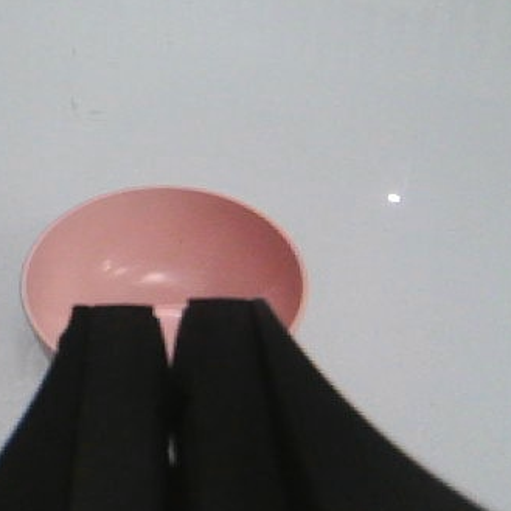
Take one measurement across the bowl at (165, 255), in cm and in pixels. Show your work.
True span ≈ 13.0 cm
Edges: (24, 271), (303, 271)
Span in the image = 303 − 24 = 279 px
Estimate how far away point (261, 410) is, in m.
0.085
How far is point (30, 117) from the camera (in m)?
0.583
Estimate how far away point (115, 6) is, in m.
0.759
